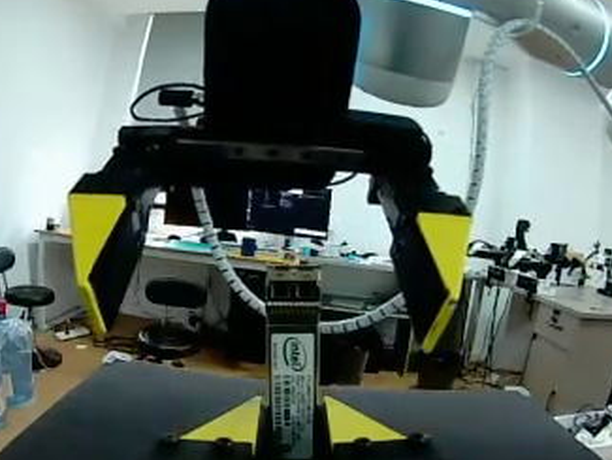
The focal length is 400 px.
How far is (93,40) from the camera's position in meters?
2.628

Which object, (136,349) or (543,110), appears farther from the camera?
(543,110)

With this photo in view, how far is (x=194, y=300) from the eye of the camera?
1.995 meters

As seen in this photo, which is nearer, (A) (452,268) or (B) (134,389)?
(A) (452,268)

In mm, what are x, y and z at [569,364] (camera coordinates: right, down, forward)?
(1231, 601, 1462)

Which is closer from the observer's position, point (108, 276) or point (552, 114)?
point (108, 276)

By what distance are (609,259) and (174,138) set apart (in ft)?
10.139

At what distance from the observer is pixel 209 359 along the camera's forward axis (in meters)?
2.401

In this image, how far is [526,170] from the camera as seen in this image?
272.6cm

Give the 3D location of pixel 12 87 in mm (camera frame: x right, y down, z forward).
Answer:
(-1817, -925, 1859)

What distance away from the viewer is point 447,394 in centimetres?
56.2

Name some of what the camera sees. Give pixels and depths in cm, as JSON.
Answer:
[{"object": "upright optical module", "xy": [294, 353], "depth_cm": 10.5}]

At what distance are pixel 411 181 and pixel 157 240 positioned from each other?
2596 millimetres

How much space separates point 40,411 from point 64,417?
1.548 m

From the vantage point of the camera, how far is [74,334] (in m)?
2.400

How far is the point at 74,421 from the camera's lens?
35.2cm

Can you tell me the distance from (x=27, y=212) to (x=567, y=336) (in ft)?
10.658

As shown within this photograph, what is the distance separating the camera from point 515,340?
2.023 meters
